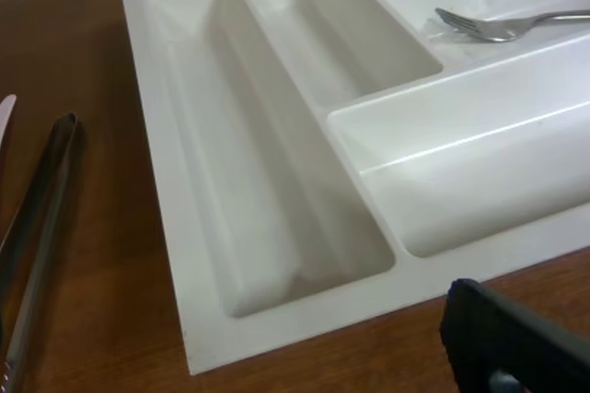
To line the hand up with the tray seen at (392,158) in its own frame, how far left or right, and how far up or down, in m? 0.10 meters to the right, 0.06 meters down
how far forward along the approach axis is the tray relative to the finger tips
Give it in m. 0.18 meters
